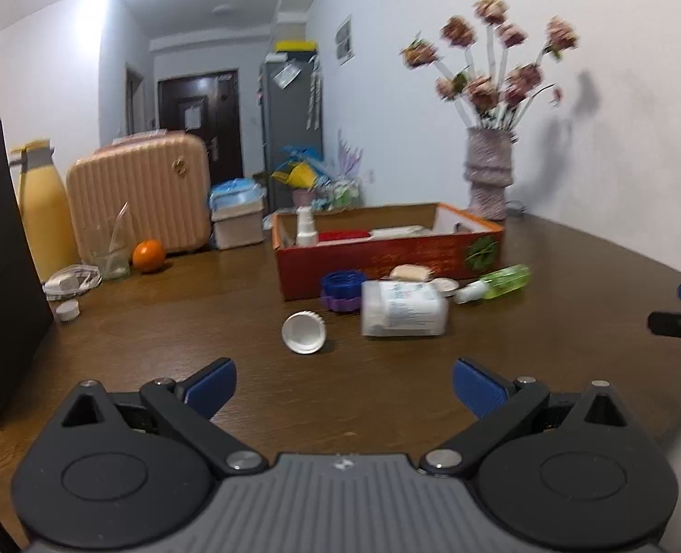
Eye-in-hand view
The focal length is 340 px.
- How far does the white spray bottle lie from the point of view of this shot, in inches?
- 19.8 in.
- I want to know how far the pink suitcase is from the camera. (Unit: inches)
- 22.3 in.
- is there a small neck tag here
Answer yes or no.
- No.
